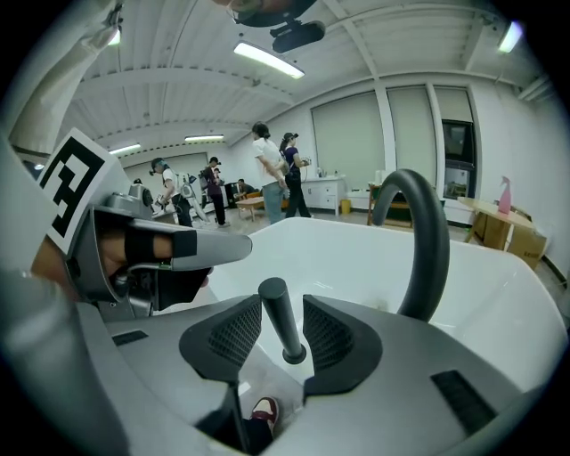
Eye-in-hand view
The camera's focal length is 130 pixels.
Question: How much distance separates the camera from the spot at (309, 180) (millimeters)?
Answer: 2807 millimeters

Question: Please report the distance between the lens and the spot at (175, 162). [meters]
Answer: 3.472 meters

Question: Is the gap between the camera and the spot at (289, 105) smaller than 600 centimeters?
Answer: yes

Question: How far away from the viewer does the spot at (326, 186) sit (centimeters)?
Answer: 261.7 centimeters

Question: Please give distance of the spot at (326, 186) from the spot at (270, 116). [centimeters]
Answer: 257.6 centimeters

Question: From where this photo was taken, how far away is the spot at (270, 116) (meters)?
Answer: 3.052 meters

